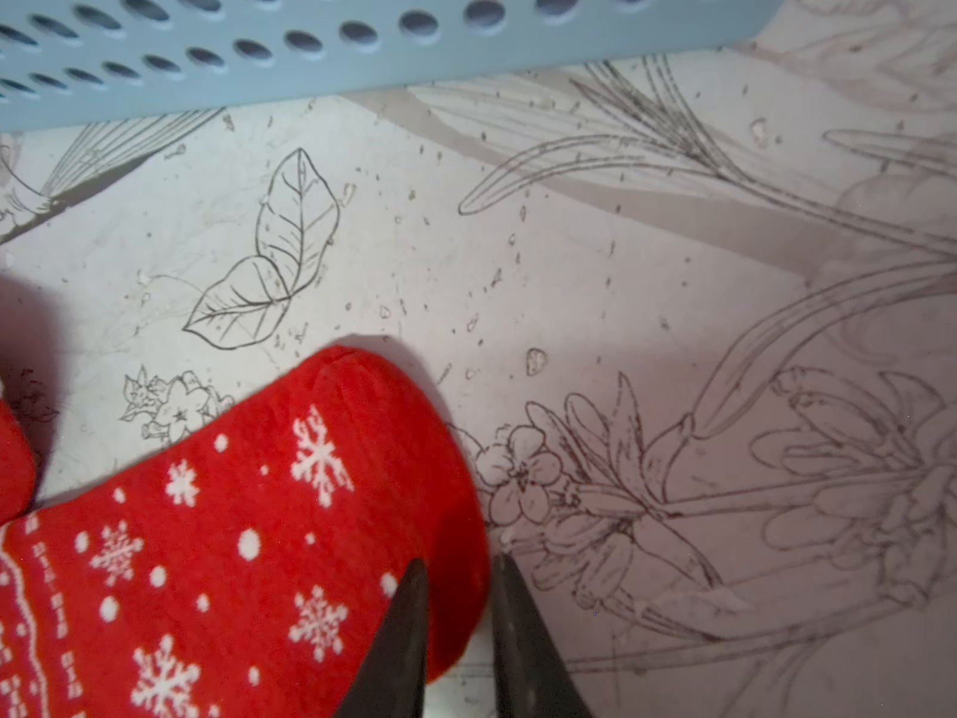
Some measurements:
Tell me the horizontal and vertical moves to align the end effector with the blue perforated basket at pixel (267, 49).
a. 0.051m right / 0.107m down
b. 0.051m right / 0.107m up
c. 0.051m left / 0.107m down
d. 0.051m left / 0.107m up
d.
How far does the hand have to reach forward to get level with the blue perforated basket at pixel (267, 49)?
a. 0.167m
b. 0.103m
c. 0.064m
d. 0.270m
c.
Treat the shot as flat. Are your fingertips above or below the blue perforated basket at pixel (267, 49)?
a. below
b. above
a.
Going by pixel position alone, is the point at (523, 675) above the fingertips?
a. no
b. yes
a.
